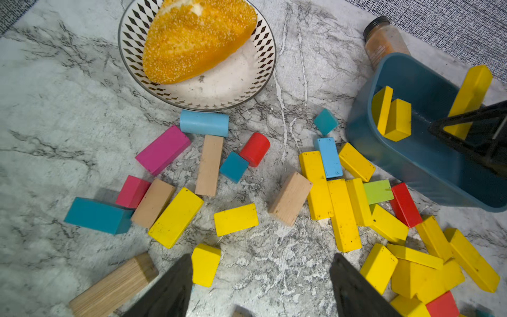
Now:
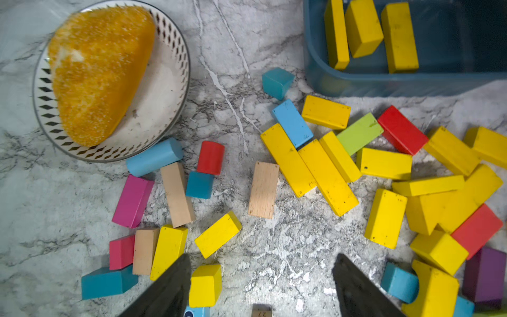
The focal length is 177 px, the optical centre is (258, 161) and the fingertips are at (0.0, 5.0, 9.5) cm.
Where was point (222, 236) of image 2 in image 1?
[241, 222]
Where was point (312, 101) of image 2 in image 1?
[349, 148]
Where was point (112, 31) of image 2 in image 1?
[232, 11]
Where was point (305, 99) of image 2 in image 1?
[345, 144]
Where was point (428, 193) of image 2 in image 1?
[416, 262]
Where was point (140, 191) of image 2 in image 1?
[177, 144]
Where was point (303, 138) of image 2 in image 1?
[335, 173]
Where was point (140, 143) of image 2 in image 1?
[199, 104]
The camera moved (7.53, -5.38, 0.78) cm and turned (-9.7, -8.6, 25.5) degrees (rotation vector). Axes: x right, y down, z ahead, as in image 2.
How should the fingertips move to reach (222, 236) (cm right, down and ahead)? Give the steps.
In image 1: (241, 222)
Lens distortion: small
Corrected for the turn = (241, 222) rotated by (9.7, 8.6, -25.5) degrees = (287, 187)
Disparity in x = 287 - 222 = 65 px
Pixels from centre = 287 - 258 = 29 px
Depth = (focal length * move right - pixels from centre * move ahead) / disparity = (177 * 7.53 - 29 * 0.78) / 65 = (1332.81 - 22.62) / 65 = 1310.19 / 65 = 20.2 cm
Right of the camera: about -4.2 cm
Down from the camera: about 8.0 cm
Offset = (right, down, depth) - fingertips = (-4.2, 8.0, 20.2) - (0.0, 5.0, 9.5) = (-4.2, 3.0, 10.7) cm
Between the fingers? no
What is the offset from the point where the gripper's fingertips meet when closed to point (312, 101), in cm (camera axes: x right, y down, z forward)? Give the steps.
In image 1: (349, 148)
Lens distortion: small
Corrected for the turn = (349, 148) rotated by (9.7, 8.6, -25.5) degrees = (366, 65)
Disparity in x = 366 - 312 = 54 px
Pixels from centre = 366 - 258 = 108 px
Depth = (focal length * move right - pixels from centre * move ahead) / disparity = (177 * 7.53 - 108 * 0.78) / 54 = (1332.81 - 84.24) / 54 = 1248.57 / 54 = 23.1 cm
Right of the camera: about 6.9 cm
Down from the camera: about -7.3 cm
Offset = (right, down, depth) - fingertips = (6.9, -7.3, 23.1) - (0.0, 5.0, 9.5) = (6.9, -12.3, 13.6) cm
Between the fingers? no
